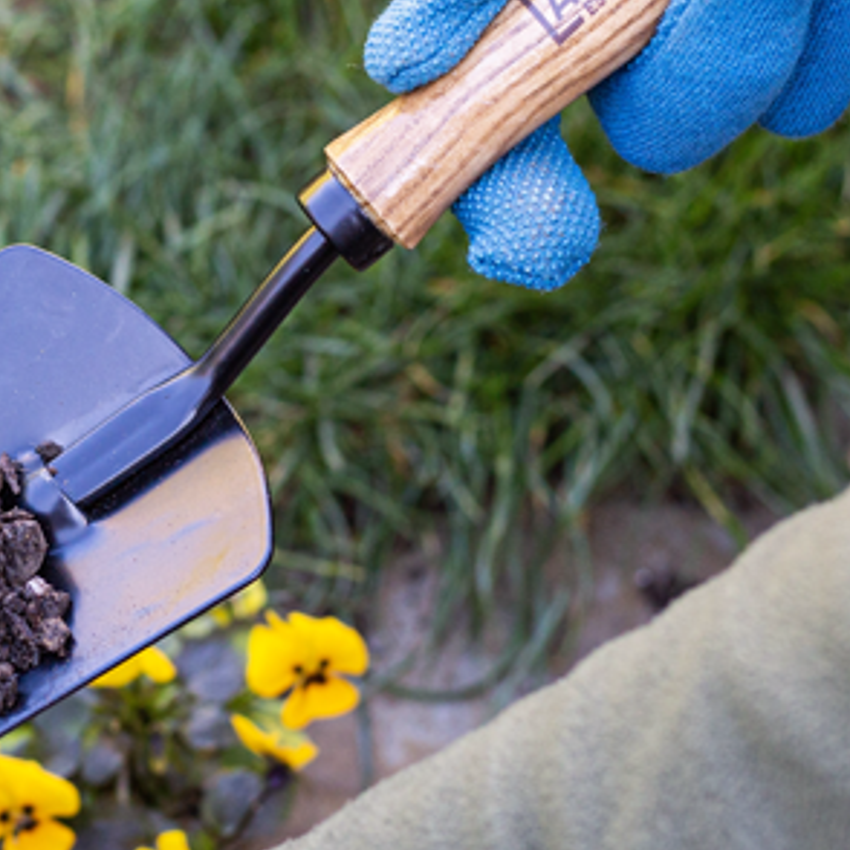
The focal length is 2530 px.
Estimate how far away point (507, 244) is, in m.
0.440
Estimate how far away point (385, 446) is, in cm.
65.0
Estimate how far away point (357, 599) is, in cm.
64.1
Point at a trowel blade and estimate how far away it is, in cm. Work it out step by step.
Location: (62, 391)
Edges: (21, 247), (119, 657)
Size in pixels = √((119 − 21)² + (657 − 247)²) = 422 px
True size ≈ 7.8 cm
Depth = focal length × true size / size in pixels = 2530 × 7.8 / 422 = 46.8 cm
